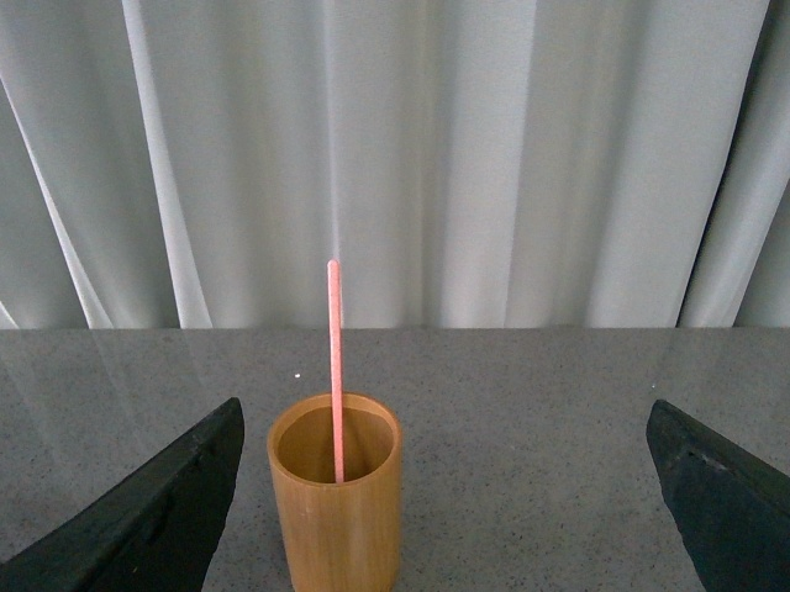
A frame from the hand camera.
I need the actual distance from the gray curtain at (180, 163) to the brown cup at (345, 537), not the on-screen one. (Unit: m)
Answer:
0.416 meters
